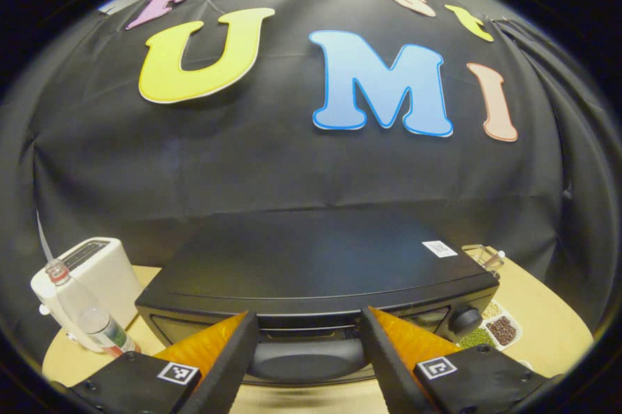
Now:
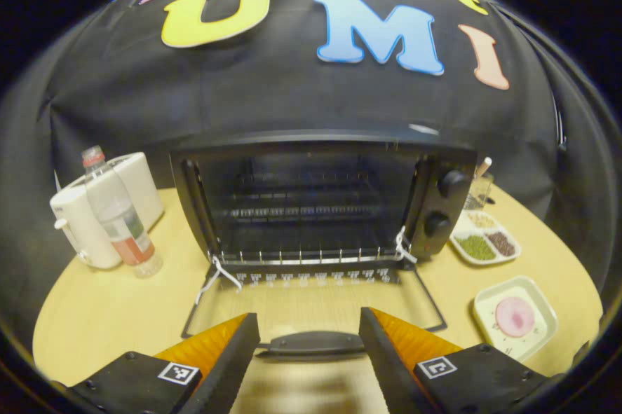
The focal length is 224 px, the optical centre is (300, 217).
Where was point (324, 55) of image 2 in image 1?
[321, 122]
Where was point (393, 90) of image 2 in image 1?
[398, 163]
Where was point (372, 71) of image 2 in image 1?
[375, 140]
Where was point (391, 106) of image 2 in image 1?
[395, 183]
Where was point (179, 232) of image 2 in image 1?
hidden
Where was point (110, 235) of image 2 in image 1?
[94, 341]
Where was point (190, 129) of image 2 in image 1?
[171, 208]
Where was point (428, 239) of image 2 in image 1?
hidden
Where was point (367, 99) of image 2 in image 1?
[369, 176]
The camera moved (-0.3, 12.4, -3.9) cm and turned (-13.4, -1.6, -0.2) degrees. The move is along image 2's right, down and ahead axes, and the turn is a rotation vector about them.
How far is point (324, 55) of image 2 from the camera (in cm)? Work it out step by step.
Match in image 1: (321, 122)
Lens distortion: too large to triangulate
Depth by eye ≈ 39.4 cm
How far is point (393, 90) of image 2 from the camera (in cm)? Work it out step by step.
Match in image 1: (398, 163)
Lens distortion: too large to triangulate
Depth by eye ≈ 43.9 cm
